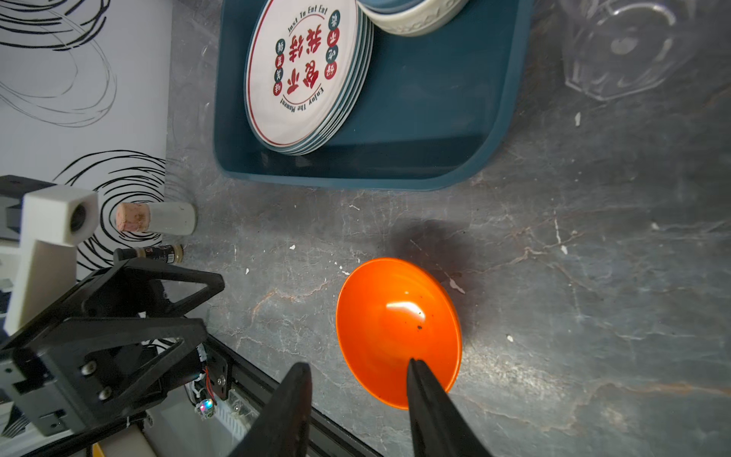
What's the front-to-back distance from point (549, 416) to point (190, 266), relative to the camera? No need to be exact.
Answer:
347 mm
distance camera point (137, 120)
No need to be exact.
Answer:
624 mm
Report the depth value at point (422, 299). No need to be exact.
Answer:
236 mm
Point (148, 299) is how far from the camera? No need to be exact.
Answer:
233 mm
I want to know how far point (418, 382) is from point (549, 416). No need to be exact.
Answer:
193 mm
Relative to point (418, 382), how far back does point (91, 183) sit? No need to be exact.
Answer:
495 mm
